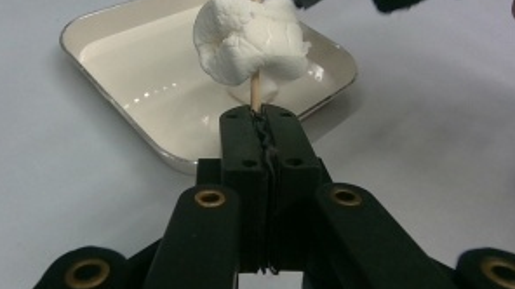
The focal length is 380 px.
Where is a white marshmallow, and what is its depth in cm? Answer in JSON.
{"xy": [251, 39], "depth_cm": 14.2}
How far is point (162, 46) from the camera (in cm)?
26.6
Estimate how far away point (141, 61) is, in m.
0.251
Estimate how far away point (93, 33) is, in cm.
25.7
